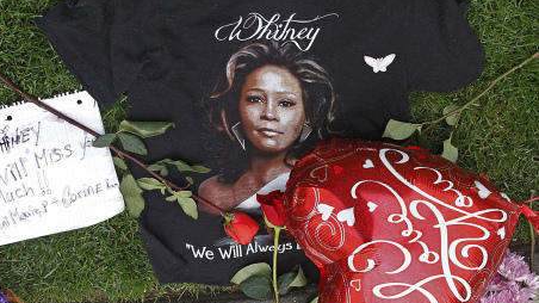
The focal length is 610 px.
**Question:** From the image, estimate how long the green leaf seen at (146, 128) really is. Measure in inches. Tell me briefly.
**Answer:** About 3.3 inches.

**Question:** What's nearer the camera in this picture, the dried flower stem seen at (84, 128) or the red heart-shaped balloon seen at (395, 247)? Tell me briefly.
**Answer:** That would be the red heart-shaped balloon.

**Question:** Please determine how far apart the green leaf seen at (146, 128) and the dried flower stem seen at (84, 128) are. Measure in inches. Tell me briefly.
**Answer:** Looks like 4.6 inches.

